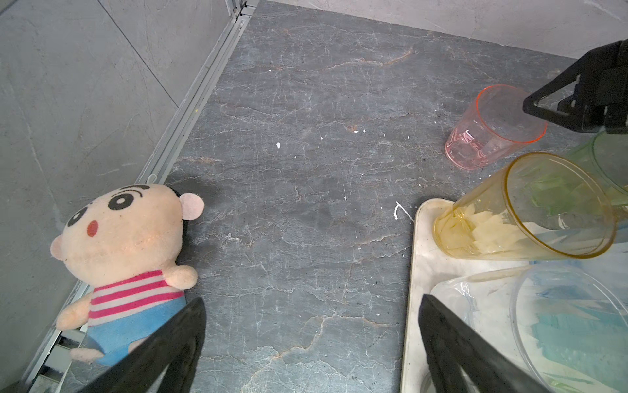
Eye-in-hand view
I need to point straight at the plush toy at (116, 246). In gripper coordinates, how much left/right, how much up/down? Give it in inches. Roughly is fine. It's 8in left and 2in down in the gripper's frame.
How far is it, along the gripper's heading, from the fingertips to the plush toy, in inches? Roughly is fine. 4in.
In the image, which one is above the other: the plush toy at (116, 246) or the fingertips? In the image, the plush toy at (116, 246) is above the fingertips.
